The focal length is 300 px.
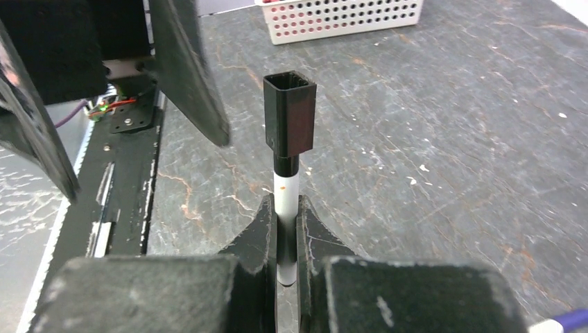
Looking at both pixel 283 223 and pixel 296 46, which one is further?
pixel 296 46

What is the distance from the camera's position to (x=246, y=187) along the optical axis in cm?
38.9

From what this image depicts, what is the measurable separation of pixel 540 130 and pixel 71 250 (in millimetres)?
608

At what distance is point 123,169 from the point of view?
1.416 feet

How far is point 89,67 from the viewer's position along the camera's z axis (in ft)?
0.517

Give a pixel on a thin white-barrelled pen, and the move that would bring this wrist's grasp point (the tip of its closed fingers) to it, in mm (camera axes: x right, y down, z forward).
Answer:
(284, 186), offset (-1, -10, -42)

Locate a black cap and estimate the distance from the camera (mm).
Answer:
(290, 114), 91 mm

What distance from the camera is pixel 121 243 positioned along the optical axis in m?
0.365

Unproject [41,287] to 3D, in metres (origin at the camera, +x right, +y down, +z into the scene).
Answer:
(-0.289, 0.139, 0.343)

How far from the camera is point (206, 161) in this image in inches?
16.66

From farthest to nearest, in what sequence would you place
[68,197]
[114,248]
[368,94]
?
[368,94], [114,248], [68,197]

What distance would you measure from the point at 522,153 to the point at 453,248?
16.1cm

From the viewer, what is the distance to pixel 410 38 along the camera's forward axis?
0.522m

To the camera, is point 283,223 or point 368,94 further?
point 368,94

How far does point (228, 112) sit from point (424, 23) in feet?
1.274

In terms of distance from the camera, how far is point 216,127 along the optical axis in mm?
143

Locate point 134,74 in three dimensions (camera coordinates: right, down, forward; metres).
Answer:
(-0.096, -0.057, 0.181)

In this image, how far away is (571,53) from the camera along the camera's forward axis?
450 mm

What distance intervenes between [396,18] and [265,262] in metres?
0.570
